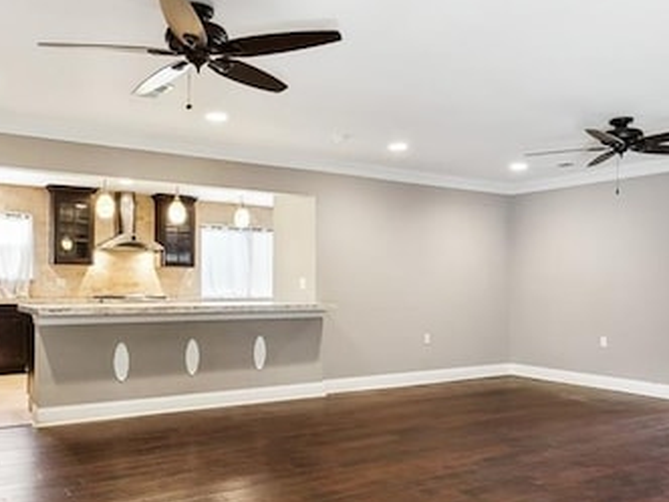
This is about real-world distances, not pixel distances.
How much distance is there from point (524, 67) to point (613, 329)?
438 centimetres

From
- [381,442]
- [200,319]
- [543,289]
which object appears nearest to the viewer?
[381,442]

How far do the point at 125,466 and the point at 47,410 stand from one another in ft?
4.93

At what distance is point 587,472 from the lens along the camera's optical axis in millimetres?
3924

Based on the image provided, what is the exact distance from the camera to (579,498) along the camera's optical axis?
3428mm

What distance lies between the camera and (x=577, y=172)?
24.8ft

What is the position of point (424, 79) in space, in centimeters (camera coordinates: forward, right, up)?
(422, 59, 116)

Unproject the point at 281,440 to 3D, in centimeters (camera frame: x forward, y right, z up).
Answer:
(455, -42, -147)

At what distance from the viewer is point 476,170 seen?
7.43 metres

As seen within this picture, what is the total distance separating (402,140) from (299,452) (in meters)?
3.15

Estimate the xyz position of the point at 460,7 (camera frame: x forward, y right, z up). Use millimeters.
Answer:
(3140, 615, 1212)

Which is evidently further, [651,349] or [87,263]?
[87,263]

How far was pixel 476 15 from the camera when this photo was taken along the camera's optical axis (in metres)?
3.24

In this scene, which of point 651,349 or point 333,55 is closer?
point 333,55

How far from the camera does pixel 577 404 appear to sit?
625 centimetres

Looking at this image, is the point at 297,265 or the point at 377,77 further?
the point at 297,265

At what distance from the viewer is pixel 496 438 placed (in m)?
4.76

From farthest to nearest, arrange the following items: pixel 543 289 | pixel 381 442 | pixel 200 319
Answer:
pixel 543 289, pixel 200 319, pixel 381 442

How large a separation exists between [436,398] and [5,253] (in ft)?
20.0

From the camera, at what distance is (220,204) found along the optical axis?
9.71 meters

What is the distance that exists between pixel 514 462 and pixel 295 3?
10.5 feet

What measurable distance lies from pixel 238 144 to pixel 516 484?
391cm

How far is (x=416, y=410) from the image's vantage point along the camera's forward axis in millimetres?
5791
